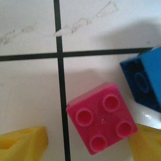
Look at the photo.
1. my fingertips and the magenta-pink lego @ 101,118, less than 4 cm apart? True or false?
true
